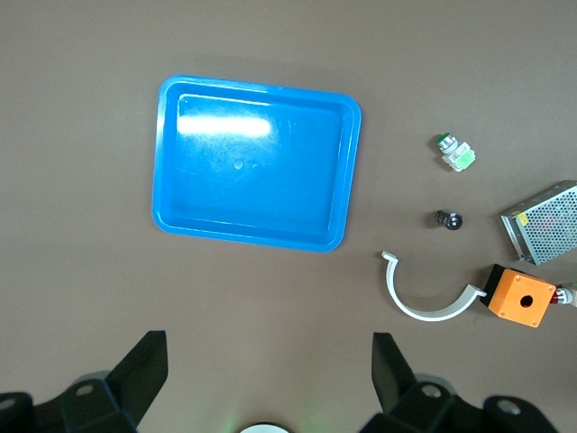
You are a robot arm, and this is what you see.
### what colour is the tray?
bright blue

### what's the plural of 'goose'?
geese

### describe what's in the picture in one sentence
A shallow blue tray lies on a plain surface with a few parts to its right, including a curved white piece, an orange and black block and a perforated metal box, and black gripper fingers show at the bottom.

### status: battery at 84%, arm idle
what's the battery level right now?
The battery is at 84%.

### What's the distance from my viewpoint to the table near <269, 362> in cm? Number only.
67.3

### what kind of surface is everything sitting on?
A plain, smooth grey-beige surface.

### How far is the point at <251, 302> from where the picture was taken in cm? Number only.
65.2

